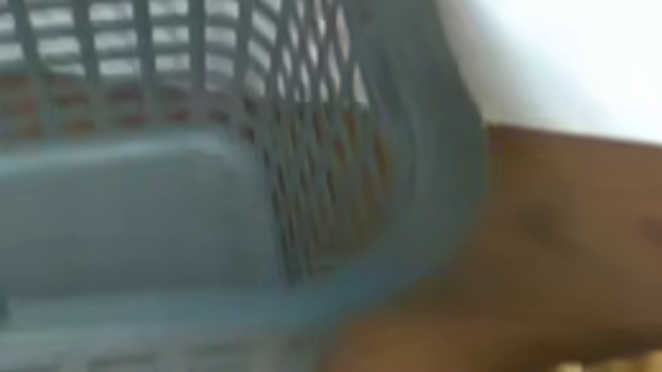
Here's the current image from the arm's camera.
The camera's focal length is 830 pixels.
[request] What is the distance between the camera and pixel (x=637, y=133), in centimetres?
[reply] 65.3
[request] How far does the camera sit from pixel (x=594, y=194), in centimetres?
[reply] 62.5
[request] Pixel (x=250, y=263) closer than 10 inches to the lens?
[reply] No
